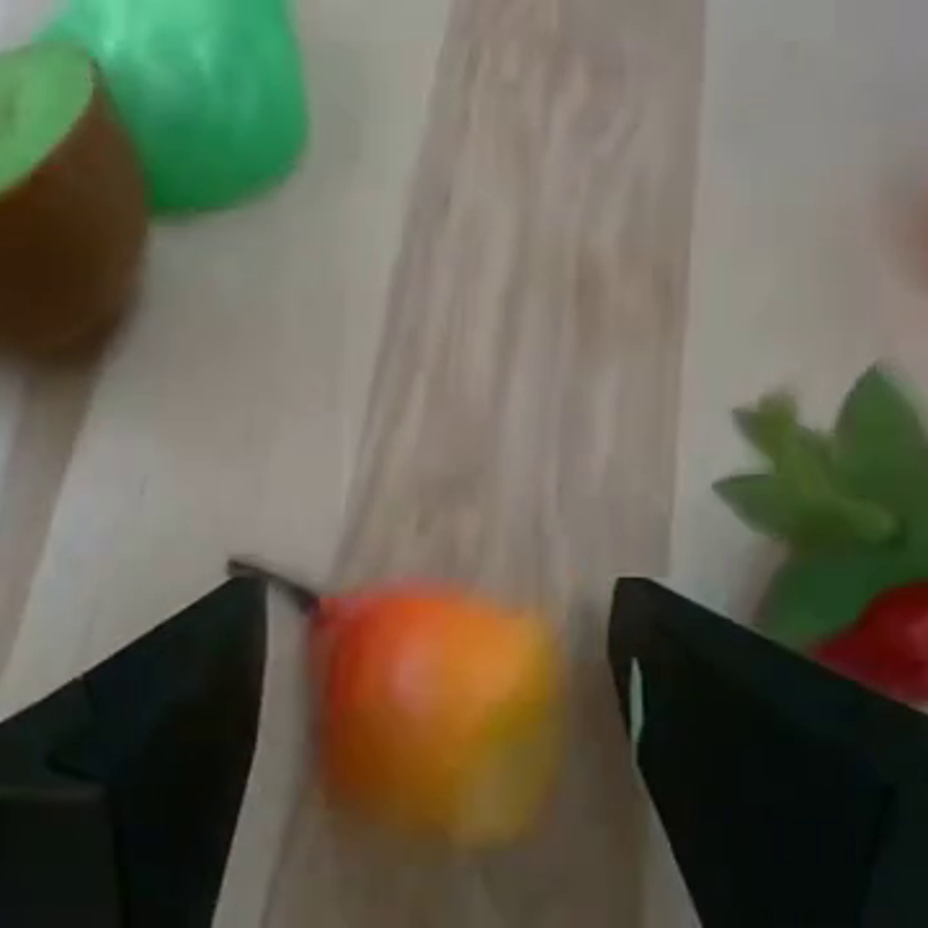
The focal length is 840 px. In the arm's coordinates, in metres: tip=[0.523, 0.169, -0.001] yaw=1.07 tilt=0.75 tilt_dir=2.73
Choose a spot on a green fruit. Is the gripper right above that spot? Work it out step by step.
Green fruit: at (181, 94)
Where the gripper would land: (442, 607)
Offset right in the image: about -0.039 m
Offset up in the image: about 0.079 m
Image right, in the arm's axes = (cos(yaw), sin(yaw)) = (cos(1.07), sin(1.07)) = (0.480, 0.877)
Image up, in the arm's axes = (-sin(yaw), cos(yaw)) = (-0.877, 0.480)
Move = offset right * image right + offset up * image up = -0.039 * (0.480, 0.877) + 0.079 * (-0.877, 0.480) = (-0.088, 0.004) m
Goal = tip + move = (0.523, 0.169) + (-0.088, 0.004) = (0.435, 0.173) m
Distance to move = sqrt((-0.088)^2 + 0.004^2) = 0.088 m
Lined up (within 0.02 m)? 0.088 >= 0.02, so no
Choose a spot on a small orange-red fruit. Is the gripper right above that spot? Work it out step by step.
Small orange-red fruit: at (434, 710)
Where the gripper would land: (442, 607)
Offset right in the image: about -0.002 m
Offset up in the image: about -0.013 m
Image right, in the arm's axes = (cos(yaw), sin(yaw)) = (cos(1.07), sin(1.07)) = (0.480, 0.877)
Image up, in the arm's axes = (-sin(yaw), cos(yaw)) = (-0.877, 0.480)
Move = offset right * image right + offset up * image up = -0.002 * (0.480, 0.877) + (-0.013) * (-0.877, 0.480) = (0.010, -0.008) m
Goal = tip + move = (0.523, 0.169) + (0.010, -0.008) = (0.533, 0.161) m
Distance to move = sqrt(0.010^2 + (-0.008)^2) = 0.013 m
Lined up (within 0.02 m)? 0.013 < 0.02, so yes
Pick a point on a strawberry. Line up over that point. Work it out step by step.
Strawberry: at (900, 568)
Where the gripper would land: (442, 607)
Offset right in the image: about 0.049 m
Offset up in the image: about 0.000 m
Image right, in the arm's axes = (cos(yaw), sin(yaw)) = (cos(1.07), sin(1.07)) = (0.480, 0.877)
Image up, in the arm's axes = (-sin(yaw), cos(yaw)) = (-0.877, 0.480)
Move = offset right * image right + offset up * image up = 0.049 * (0.480, 0.877) + 0.000 * (-0.877, 0.480) = (0.024, 0.043) m
Goal = tip + move = (0.523, 0.169) + (0.024, 0.043) = (0.547, 0.212) m
Distance to move = sqrt(0.024^2 + 0.043^2) = 0.049 m
Lined up before moving (within 0.02 m)? 0.049 >= 0.02, so no
